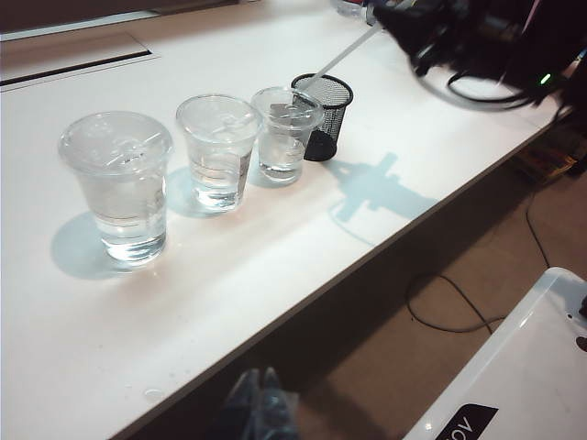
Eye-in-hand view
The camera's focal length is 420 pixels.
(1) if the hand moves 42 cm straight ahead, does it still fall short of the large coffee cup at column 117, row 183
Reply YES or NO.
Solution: NO
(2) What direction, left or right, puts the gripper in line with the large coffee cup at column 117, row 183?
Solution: left
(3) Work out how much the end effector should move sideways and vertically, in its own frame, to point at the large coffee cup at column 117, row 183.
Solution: left: 15.3 cm; down: 6.8 cm
